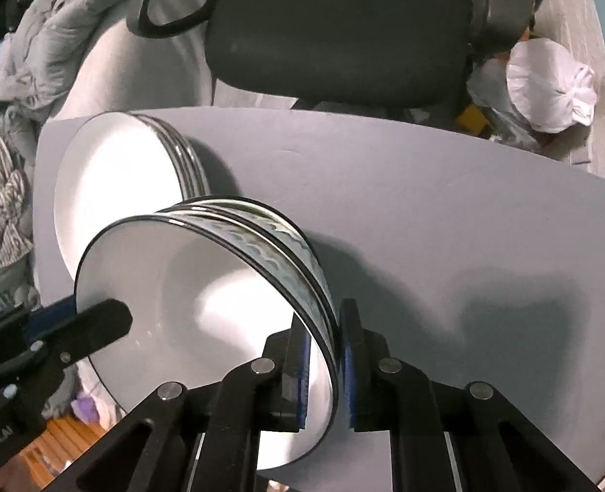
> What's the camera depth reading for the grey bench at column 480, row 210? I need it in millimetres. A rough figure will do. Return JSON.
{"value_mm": 157}
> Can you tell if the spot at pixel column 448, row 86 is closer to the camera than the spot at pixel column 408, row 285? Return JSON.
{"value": false}
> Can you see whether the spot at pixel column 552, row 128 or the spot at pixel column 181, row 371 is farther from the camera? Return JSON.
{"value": "spot at pixel column 552, row 128"}
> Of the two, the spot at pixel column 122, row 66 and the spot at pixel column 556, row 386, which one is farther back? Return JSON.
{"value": "spot at pixel column 122, row 66"}
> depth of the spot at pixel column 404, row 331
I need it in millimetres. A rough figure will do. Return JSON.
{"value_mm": 185}
